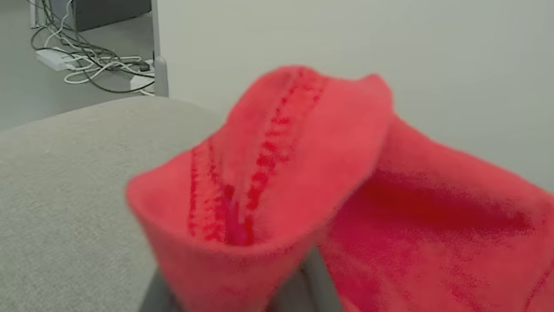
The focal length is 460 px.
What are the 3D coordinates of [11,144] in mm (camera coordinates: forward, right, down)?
(469, -287, -13)

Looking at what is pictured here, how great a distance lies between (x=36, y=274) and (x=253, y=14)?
636 mm

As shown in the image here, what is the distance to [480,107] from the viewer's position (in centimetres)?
60.6

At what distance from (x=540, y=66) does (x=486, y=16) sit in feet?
0.285

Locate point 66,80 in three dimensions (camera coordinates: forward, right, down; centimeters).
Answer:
(159.8, -77.3, -27.6)

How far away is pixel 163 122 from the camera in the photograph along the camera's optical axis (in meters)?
0.533

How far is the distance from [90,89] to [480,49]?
132.4 centimetres

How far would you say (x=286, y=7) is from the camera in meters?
0.767

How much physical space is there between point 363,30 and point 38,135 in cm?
47.1

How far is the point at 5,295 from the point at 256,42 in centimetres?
65.4

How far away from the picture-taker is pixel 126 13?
2154 mm

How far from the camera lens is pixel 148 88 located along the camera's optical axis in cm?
151.7

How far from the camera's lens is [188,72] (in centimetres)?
103.4

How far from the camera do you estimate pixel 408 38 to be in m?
0.640

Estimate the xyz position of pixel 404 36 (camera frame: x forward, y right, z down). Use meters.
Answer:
(0.643, 0.179, -0.169)

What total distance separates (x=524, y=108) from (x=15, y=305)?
571 millimetres

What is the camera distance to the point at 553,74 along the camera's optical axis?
536 millimetres

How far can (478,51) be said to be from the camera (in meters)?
0.582

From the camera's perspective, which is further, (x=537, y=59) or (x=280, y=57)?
(x=280, y=57)
